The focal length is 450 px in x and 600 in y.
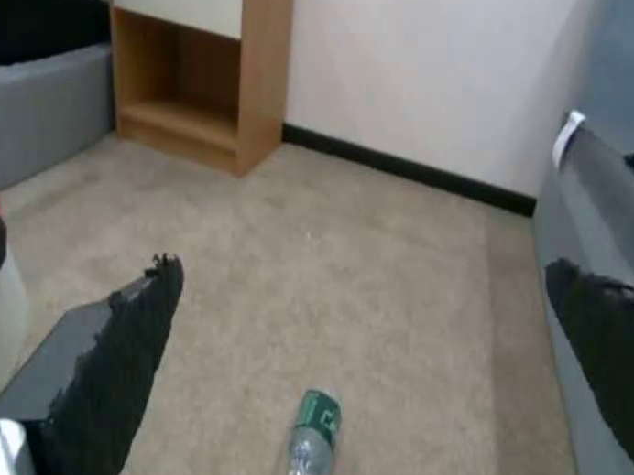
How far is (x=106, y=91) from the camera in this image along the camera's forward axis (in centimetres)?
129.7

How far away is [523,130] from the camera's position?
50.99 inches

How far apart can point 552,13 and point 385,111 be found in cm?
49.1

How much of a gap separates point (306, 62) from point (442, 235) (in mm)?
620

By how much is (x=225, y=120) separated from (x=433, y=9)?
65.2 cm

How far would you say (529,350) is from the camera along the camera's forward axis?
842mm

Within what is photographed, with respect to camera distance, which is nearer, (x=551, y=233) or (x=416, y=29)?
(x=551, y=233)

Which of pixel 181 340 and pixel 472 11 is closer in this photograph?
pixel 181 340

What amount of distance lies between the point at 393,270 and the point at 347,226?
0.178 meters

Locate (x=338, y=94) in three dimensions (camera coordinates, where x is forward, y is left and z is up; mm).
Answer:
(1442, -70, 339)

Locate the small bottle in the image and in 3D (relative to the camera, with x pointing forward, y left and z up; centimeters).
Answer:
(305, 459), at (53.0, 1.4, -20.3)

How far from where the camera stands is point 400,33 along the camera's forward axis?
4.385 feet

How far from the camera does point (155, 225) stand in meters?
0.991

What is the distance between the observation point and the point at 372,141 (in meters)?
1.446

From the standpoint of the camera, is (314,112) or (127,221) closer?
(127,221)

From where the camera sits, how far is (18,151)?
1.026 metres

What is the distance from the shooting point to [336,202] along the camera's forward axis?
122.2 cm

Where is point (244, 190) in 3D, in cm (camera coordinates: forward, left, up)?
(119.6, 19.2, 9.1)
